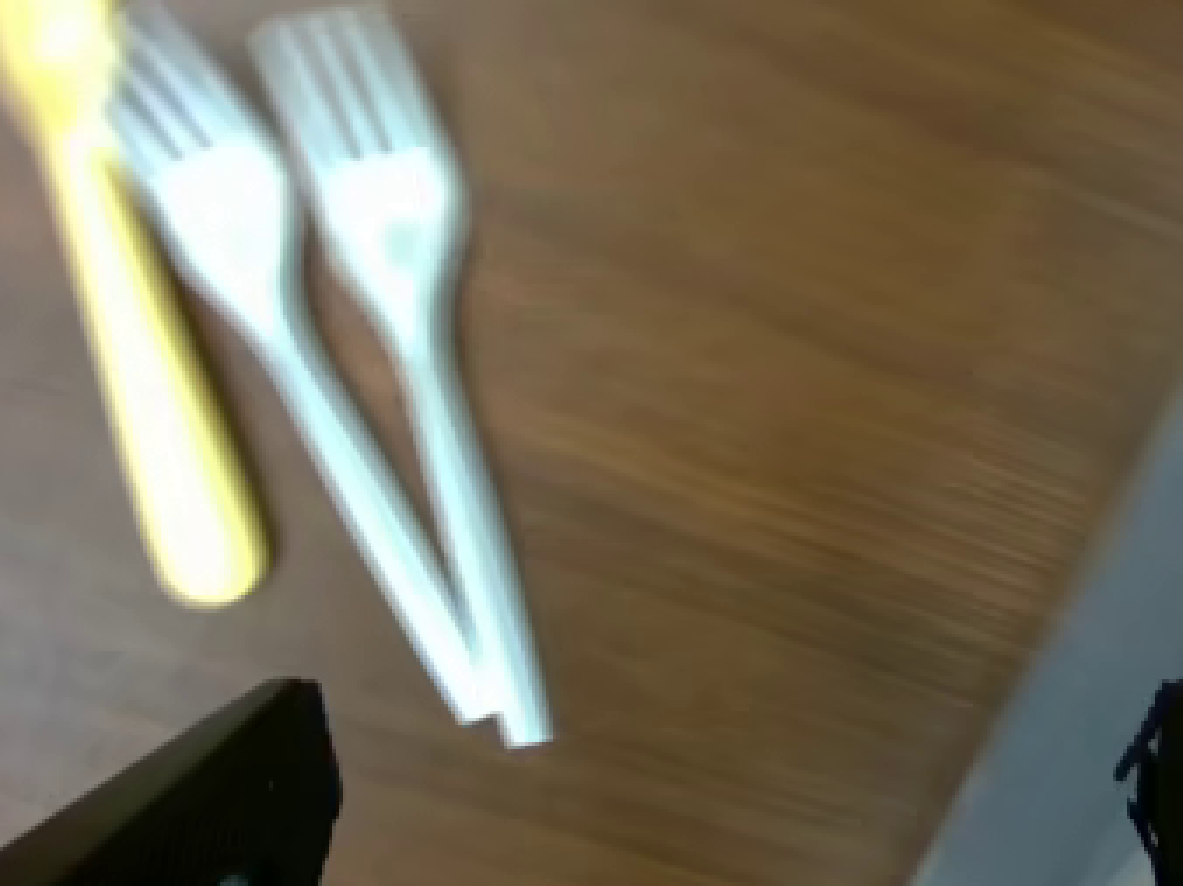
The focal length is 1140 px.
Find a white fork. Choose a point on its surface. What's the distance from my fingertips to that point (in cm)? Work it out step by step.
Where the fingertips would meet: at (738, 734), depth ≈ 9.5 cm
White fork: at (201, 152), depth ≈ 23.7 cm
Ahead = object depth - fingertip depth = 23.7 - 9.5 = 14.2 cm
Right of the fingertips ≈ -11.4 cm
Down from the fingertips ≈ -7.1 cm
Distance = sqrt(ahead^2 + right^2 + down^2) = sqrt(14.2^2 + (-11.4)^2 + (-7.1)^2) = 19.5 cm
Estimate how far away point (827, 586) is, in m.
0.266
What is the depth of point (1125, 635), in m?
0.273
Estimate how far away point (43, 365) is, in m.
0.245
